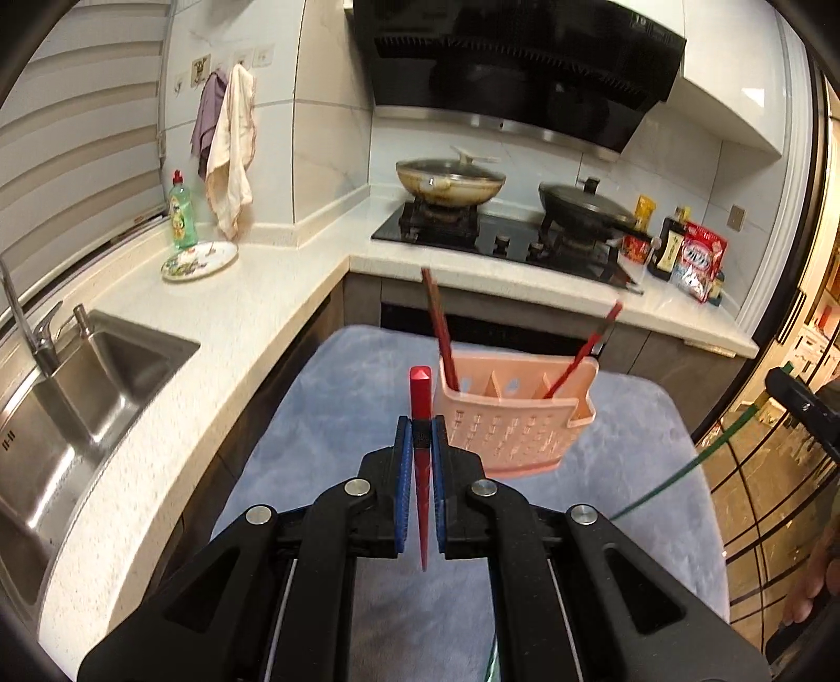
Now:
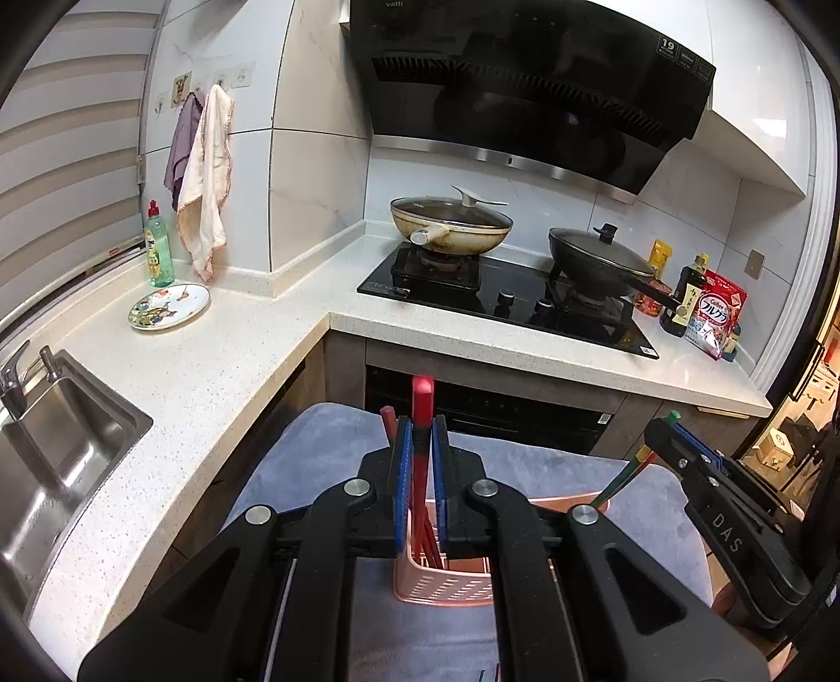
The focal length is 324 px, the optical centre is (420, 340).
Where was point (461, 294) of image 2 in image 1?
[462, 240]
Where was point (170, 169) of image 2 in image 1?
[197, 140]
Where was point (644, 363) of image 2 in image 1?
[631, 299]
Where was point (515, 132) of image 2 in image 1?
[505, 100]
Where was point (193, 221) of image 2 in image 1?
[219, 184]
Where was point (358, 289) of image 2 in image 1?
[372, 236]
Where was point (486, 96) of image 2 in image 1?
[478, 68]
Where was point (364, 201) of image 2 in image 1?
[368, 165]
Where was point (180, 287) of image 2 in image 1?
[206, 245]
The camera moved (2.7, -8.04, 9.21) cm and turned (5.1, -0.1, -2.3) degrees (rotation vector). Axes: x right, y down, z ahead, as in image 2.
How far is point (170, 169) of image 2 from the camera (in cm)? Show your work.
Same point in image 1: (197, 140)
Lens distortion: too large to triangulate
Depth ≈ 45.8 cm
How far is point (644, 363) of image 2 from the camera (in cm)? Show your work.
Same point in image 1: (631, 299)
Lens distortion: too large to triangulate
Depth ≈ 63.0 cm
